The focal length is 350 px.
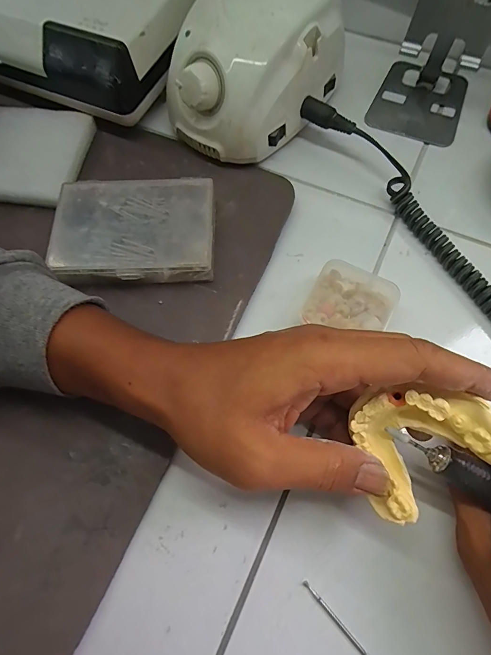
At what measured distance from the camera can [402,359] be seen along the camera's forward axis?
6.17 inches

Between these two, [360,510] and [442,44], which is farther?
[442,44]

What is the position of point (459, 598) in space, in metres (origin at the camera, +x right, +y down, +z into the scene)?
(0.119, 0.150, 0.189)

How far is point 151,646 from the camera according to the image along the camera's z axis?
19.1 centimetres

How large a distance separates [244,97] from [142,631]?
34.7cm

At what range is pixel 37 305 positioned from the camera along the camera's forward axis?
0.632 feet

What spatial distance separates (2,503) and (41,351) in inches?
4.36

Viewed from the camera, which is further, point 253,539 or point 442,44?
point 442,44

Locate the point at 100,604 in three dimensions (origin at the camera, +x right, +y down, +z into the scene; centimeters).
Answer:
(-8.2, 15.7, 19.5)

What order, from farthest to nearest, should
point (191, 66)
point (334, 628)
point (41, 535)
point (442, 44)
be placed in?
point (442, 44) → point (191, 66) → point (41, 535) → point (334, 628)

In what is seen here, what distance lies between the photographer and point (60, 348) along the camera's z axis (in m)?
0.185

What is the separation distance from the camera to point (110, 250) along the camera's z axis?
0.258 metres

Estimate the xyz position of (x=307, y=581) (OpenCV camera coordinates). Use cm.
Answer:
(3.6, 14.6, 19.6)

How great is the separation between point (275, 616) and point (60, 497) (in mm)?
145

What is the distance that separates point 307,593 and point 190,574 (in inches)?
2.69

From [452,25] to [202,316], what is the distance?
29.4 centimetres

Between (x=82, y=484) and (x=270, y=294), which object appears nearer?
(x=82, y=484)

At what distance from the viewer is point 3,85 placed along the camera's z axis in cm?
33.8

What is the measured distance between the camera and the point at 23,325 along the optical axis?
188mm

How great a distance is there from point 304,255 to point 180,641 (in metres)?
0.257

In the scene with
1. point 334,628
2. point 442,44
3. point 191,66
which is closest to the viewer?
point 334,628

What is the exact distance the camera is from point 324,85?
0.960ft

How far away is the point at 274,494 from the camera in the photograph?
21.3 cm
